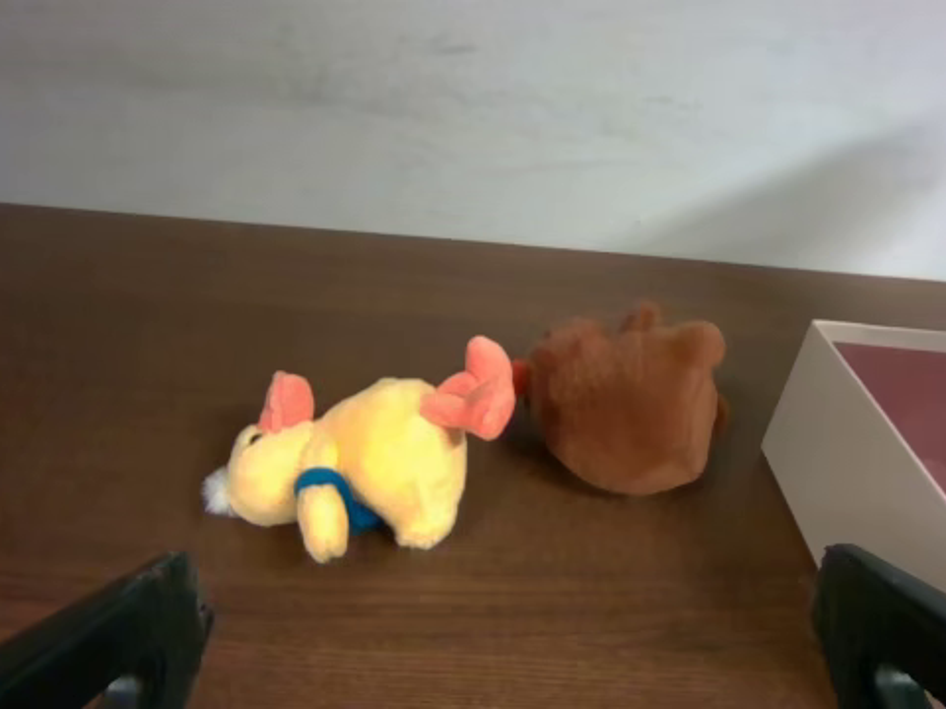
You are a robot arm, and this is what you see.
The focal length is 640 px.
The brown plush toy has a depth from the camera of 0.325 meters.
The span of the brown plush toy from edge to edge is 0.095 meters.
